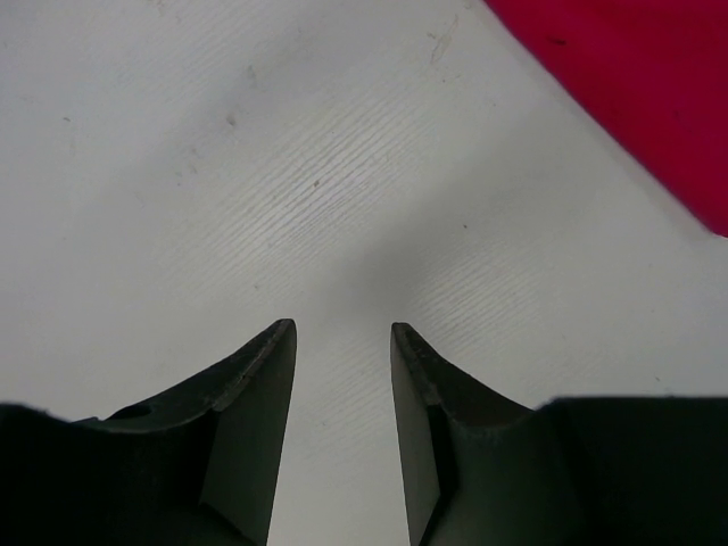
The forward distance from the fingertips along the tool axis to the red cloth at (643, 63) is 162 mm.
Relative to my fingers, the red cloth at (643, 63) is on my right.
